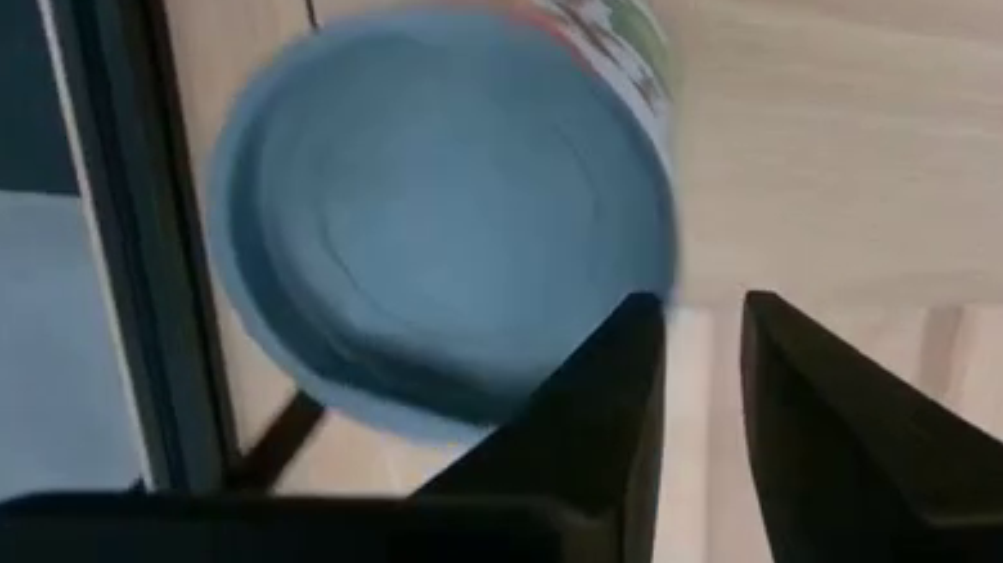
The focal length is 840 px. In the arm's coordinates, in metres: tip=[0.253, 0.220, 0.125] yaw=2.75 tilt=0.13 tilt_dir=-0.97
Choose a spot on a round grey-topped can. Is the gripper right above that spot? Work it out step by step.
Round grey-topped can: at (443, 194)
Going straight down, the gripper lands at: (707, 158)
Gap right in the picture ≈ -0.038 m
Gap up in the picture ≈ 0.014 m, ignoring height (the point only appears below the landing spot because of the viewpoint)
Picture right, in the arm's axes = (cos(yaw), sin(yaw)) = (cos(2.75), sin(2.75)) = (-0.924, 0.382)
Picture up, in the arm's axes = (-sin(yaw), cos(yaw)) = (-0.382, -0.924)
Move = gap right × picture right + gap up × picture up = -0.038 × (-0.924, 0.382) + 0.014 × (-0.382, -0.924) = (0.030, -0.027) m
Target = tip + move = (0.253, 0.220) + (0.030, -0.027) = (0.283, 0.193) m
Distance to move = √(0.030² + (-0.027)²) = 0.040 m
Lined up (within 0.02 m)? 0.040 ≥ 0.02, so no
